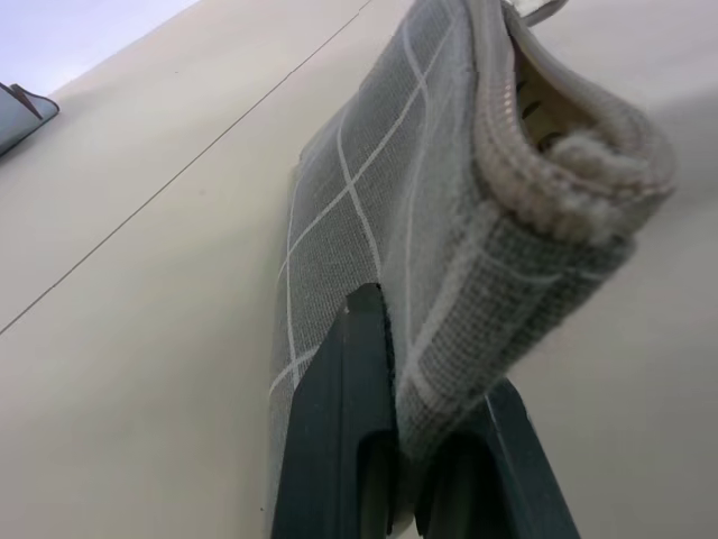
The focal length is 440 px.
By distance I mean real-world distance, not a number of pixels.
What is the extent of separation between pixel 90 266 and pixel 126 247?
0.067 feet

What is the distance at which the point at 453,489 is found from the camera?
0.196 feet

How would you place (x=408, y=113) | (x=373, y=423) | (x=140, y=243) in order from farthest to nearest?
(x=140, y=243) → (x=408, y=113) → (x=373, y=423)

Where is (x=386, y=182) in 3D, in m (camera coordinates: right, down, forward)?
(0.007, -0.023, 0.116)

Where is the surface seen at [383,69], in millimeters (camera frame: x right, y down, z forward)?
(7, -60, 131)

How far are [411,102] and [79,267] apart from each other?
19.9 centimetres

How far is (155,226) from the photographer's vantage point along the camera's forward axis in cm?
23.3

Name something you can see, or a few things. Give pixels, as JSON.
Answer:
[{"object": "plaid fabric", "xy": [449, 224]}]

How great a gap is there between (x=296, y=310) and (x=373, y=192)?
1.57 inches

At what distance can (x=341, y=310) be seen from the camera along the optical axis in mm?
80

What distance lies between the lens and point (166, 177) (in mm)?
263

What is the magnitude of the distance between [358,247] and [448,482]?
68 millimetres

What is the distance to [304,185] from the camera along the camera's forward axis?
16.2cm

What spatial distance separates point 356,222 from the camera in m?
0.122

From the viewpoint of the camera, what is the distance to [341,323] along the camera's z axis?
7.5 centimetres

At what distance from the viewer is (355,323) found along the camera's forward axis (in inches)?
2.88

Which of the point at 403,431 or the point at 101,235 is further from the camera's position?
the point at 101,235

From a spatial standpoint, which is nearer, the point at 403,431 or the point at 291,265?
the point at 403,431
